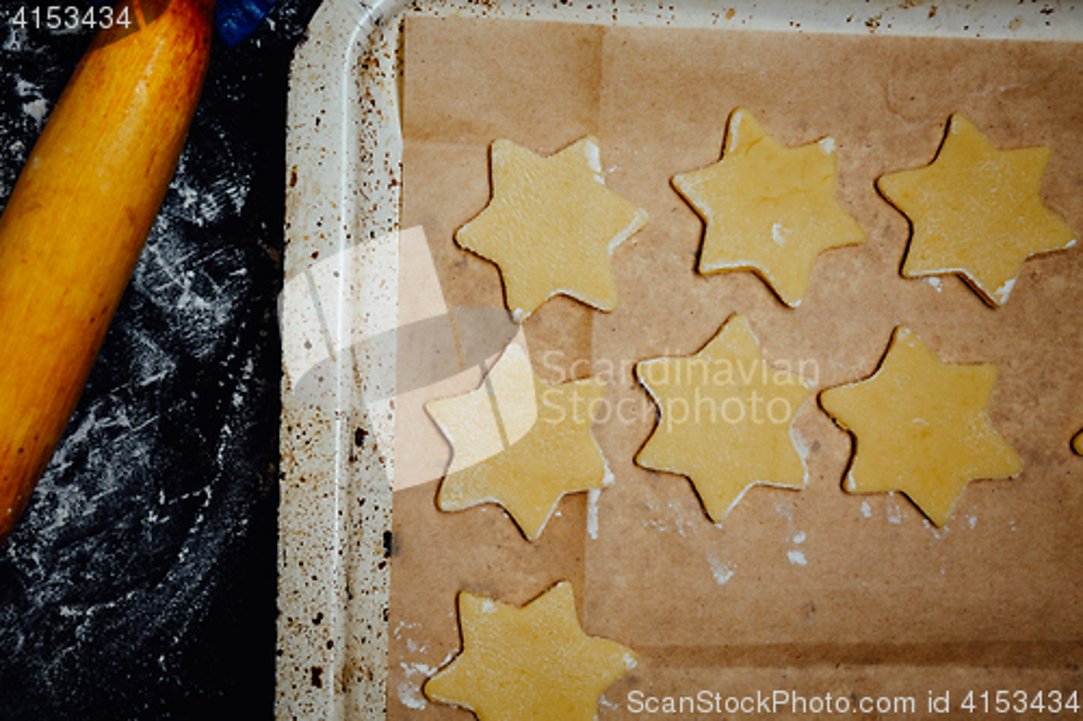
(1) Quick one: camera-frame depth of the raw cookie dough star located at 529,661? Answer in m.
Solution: 0.25 m
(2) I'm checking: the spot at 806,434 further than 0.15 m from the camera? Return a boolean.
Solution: True
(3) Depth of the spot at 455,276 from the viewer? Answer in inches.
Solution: 10 in
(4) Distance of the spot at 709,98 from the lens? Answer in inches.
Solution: 10 in
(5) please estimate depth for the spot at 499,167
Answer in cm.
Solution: 25 cm
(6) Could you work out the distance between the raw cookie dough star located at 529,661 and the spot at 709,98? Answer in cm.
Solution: 21 cm
